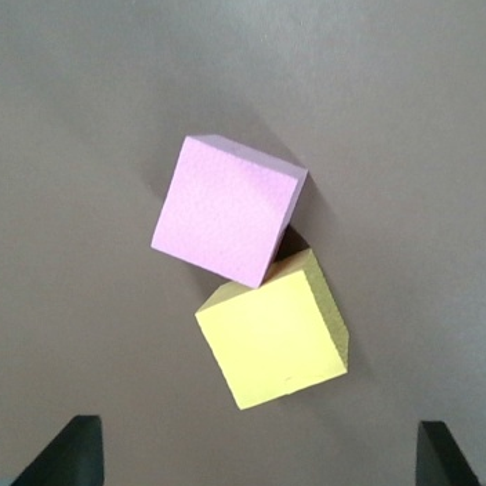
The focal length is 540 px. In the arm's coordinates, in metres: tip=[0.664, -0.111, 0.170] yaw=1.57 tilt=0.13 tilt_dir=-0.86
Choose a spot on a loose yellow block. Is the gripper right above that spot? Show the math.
Loose yellow block: pixel (272, 347)
Spot straight below the gripper: (296, 327)
Offset right in the picture ~ -0.012 m
Offset up in the picture ~ -0.011 m
Picture right, in the arm's axes = (cos(yaw), sin(yaw)) = (cos(1.57), sin(1.57)) = (0.001, 1.000)
Picture up, in the arm's axes = (-sin(yaw), cos(yaw)) = (-1.000, 0.001)
Move = offset right * picture right + offset up * picture up = -0.012 * (0.001, 1.000) + (-0.011) * (-1.000, 0.001) = (0.011, -0.012) m
New position = tip + move = (0.664, -0.111) + (0.011, -0.012) = (0.675, -0.123) m
Distance to move = sqrt(0.011**2 + (-0.012)**2) = 0.016 m
Lined up (within 0.02 m)? 0.016 < 0.02, so yes
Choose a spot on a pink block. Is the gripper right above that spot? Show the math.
Pink block: pixel (228, 209)
Spot straight below the gripper: (296, 327)
Offset right in the picture ~ -0.032 m
Offset up in the picture ~ 0.062 m
Picture right, in the arm's axes = (cos(yaw), sin(yaw)) = (cos(1.57), sin(1.57)) = (0.001, 1.000)
Picture up, in the arm's axes = (-sin(yaw), cos(yaw)) = (-1.000, 0.001)
Move = offset right * picture right + offset up * picture up = -0.032 * (0.001, 1.000) + 0.062 * (-1.000, 0.001) = (-0.062, -0.032) m
New position = tip + move = (0.664, -0.111) + (-0.062, -0.032) = (0.602, -0.143) m
Distance to move = sqrt((-0.062)**2 + (-0.032)**2) = 0.070 m
Lined up (within 0.02 m)? 0.070 >= 0.02, so no
